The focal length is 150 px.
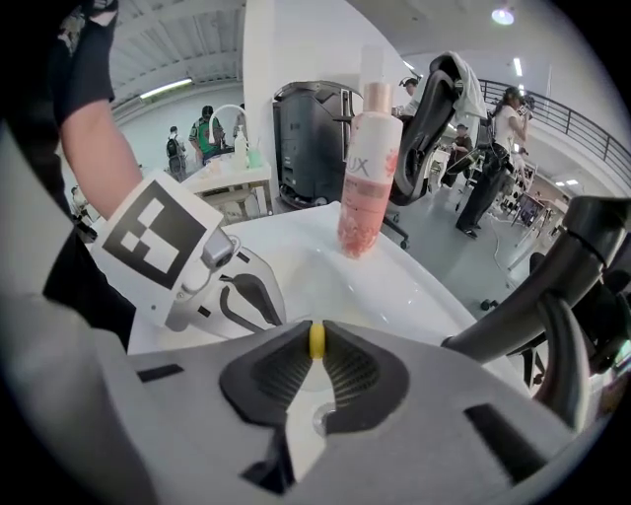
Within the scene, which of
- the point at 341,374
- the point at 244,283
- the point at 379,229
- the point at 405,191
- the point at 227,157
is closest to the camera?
the point at 341,374

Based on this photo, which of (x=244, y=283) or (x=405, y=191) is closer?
(x=244, y=283)

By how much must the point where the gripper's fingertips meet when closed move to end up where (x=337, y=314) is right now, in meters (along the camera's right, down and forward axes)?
(0.031, 0.033, 0.069)

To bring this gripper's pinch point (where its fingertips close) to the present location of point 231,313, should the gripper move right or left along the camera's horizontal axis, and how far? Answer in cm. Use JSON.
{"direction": "left", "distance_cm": 8.0}

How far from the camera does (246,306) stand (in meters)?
0.168

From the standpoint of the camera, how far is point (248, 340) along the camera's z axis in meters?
0.068

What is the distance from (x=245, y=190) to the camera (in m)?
0.692

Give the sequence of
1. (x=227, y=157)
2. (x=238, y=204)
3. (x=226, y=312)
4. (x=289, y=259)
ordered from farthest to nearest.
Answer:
1. (x=227, y=157)
2. (x=238, y=204)
3. (x=289, y=259)
4. (x=226, y=312)

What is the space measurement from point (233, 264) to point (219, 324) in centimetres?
6.1

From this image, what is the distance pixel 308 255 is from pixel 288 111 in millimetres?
1305

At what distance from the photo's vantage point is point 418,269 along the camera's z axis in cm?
18.9

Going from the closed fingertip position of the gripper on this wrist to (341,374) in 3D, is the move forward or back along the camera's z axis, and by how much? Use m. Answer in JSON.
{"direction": "back", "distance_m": 0.032}

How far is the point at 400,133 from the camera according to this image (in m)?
0.114

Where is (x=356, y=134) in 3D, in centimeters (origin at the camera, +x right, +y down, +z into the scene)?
(4.0, -11.7, 13.1)

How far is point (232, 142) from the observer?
1.816m

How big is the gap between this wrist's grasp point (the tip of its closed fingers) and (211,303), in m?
0.092

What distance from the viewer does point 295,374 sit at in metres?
0.077

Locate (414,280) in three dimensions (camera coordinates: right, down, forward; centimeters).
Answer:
(13.5, 4.8, 18.3)

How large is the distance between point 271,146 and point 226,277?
4.941 ft

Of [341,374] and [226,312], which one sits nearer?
[341,374]

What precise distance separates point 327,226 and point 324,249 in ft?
0.207

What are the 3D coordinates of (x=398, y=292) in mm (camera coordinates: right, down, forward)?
(104, 60, 172)

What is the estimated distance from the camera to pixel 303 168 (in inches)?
43.69

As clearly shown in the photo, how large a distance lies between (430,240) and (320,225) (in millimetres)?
1254

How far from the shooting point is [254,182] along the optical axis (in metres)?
0.644

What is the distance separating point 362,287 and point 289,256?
0.397ft

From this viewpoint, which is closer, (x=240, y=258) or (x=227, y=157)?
(x=240, y=258)
